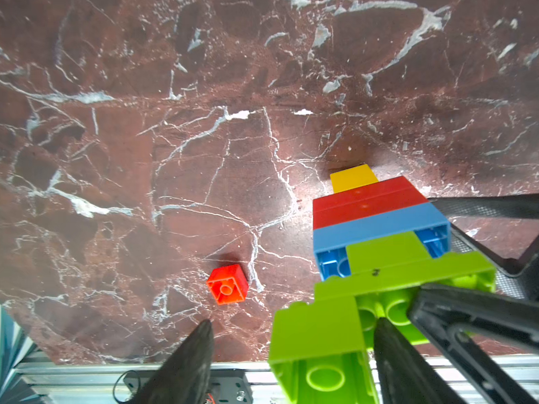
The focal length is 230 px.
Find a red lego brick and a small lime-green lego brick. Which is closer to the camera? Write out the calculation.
Red lego brick: pixel (227, 280), depth ≈ 24.3 cm
Small lime-green lego brick: pixel (318, 362), depth ≈ 7.7 cm
Depths: 7.7 < 24.3
Closer: small lime-green lego brick
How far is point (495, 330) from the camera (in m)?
0.071
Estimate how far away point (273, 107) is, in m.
0.186
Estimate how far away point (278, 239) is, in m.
0.238
